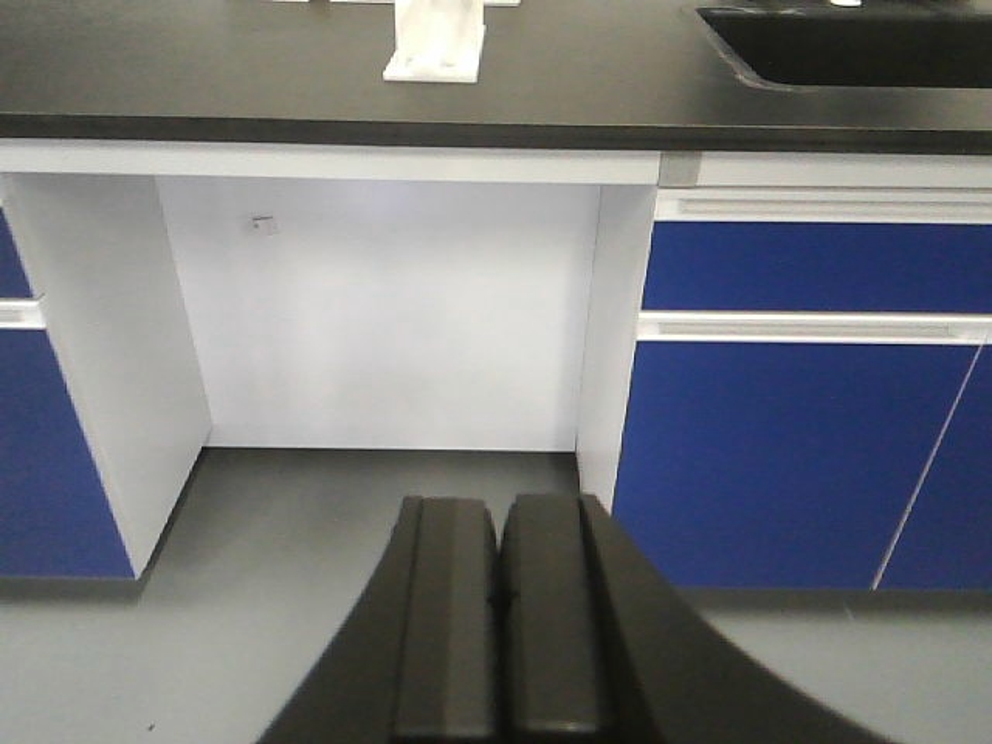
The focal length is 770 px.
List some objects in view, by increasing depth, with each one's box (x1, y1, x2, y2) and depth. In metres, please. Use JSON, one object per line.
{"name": "blue cabinet", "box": [643, 222, 992, 313], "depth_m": 0.824}
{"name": "blue cabinet", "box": [0, 209, 31, 298], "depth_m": 0.828}
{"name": "white plastic stand", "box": [383, 0, 485, 84], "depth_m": 0.838}
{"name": "blue cabinet", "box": [614, 343, 973, 587], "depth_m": 0.977}
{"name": "blue cabinet", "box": [0, 330, 133, 578], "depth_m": 1.037}
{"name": "blue cabinet", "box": [880, 349, 992, 591], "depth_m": 1.058}
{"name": "black sink", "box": [699, 8, 992, 88], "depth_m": 1.184}

